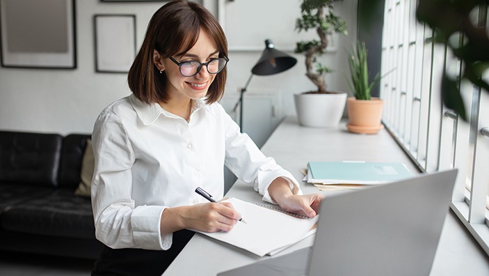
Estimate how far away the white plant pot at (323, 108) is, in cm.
290.2
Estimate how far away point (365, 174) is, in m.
1.681
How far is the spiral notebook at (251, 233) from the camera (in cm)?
115.2
